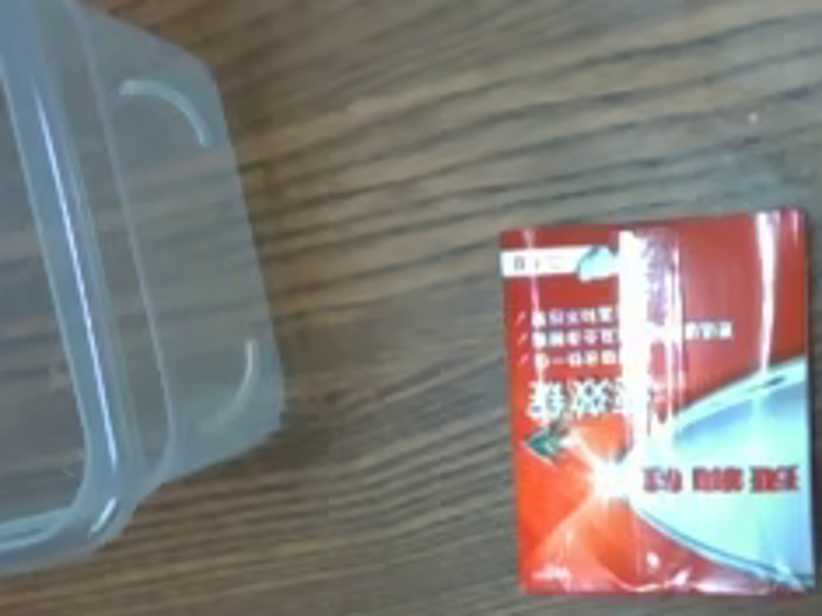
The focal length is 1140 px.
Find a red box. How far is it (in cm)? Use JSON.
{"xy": [659, 309], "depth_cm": 25.8}
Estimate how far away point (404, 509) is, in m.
0.31
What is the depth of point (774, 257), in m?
0.25
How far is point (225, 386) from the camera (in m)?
0.28
